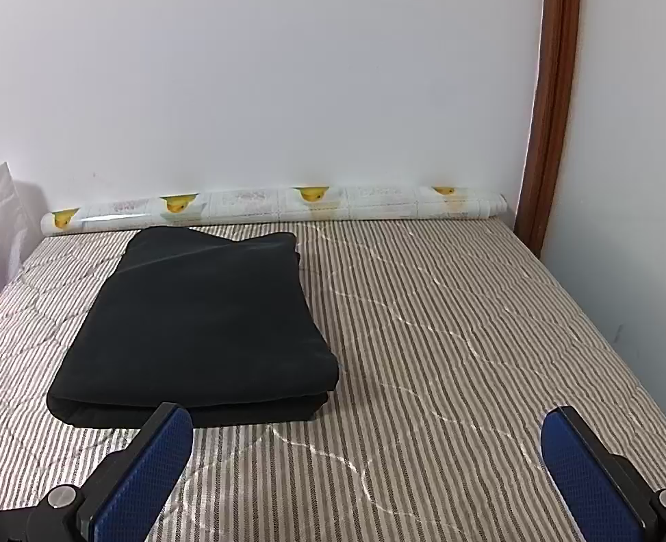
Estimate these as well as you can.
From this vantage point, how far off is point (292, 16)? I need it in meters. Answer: ~0.591 m.
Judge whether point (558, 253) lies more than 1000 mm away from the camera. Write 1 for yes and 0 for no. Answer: 0
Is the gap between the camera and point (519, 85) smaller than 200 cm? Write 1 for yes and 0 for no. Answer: 1
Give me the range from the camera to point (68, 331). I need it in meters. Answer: ~0.494 m.
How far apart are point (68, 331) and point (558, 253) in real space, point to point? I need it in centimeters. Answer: ~83.6 cm.
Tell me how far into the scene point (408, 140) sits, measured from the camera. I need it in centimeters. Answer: ~71.1 cm.
